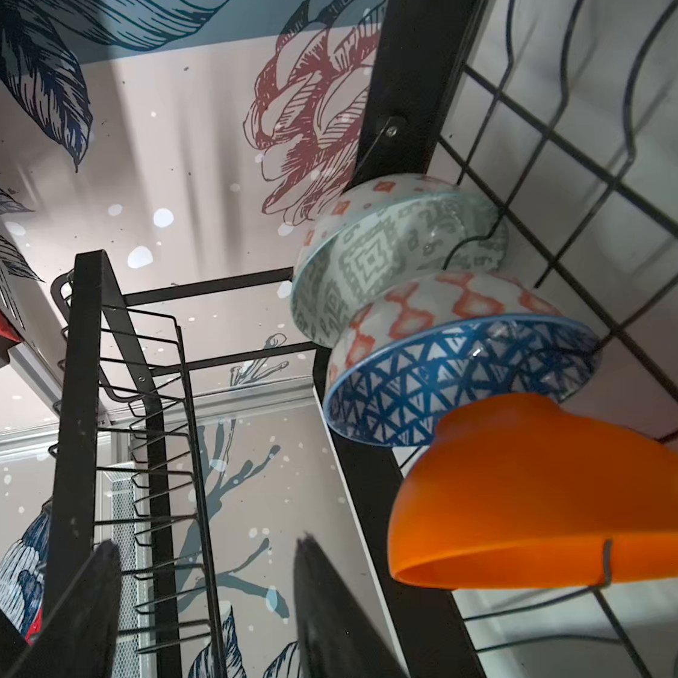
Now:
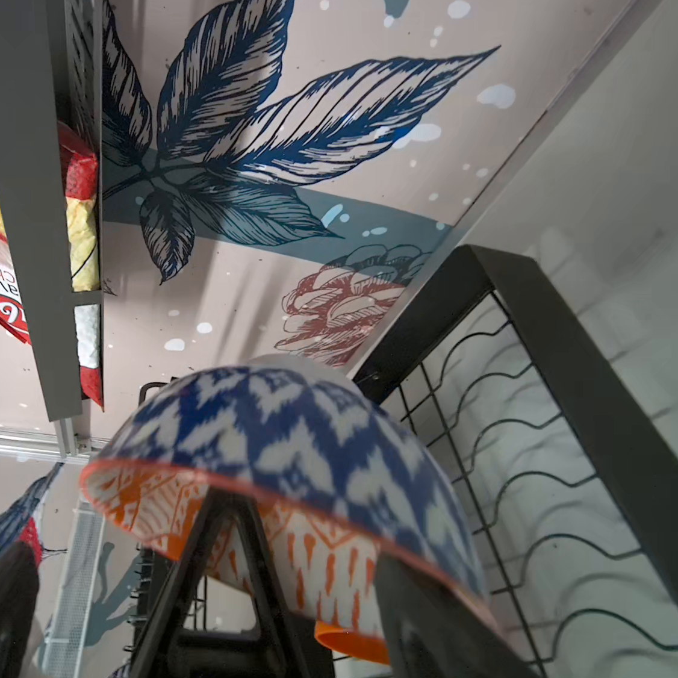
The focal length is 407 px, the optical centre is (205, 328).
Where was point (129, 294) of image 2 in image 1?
[47, 202]
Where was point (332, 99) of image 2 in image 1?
out of view
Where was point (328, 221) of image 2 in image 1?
out of view
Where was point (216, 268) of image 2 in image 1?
[133, 111]
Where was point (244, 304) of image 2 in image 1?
[196, 158]
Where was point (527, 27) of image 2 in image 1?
out of view
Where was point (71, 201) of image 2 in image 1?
out of view
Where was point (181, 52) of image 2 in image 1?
out of view
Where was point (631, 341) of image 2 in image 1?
out of view
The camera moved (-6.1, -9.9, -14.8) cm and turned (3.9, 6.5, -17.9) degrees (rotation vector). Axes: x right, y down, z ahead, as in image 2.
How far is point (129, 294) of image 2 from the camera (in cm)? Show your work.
Match in image 1: (47, 202)
Lens distortion: small, but non-square pixels can throw off triangulation
Estimated depth ~ 54.8 cm
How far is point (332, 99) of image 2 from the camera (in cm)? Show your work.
Match in image 1: out of view, so can't triangulate
Estimated depth ~ 35.1 cm
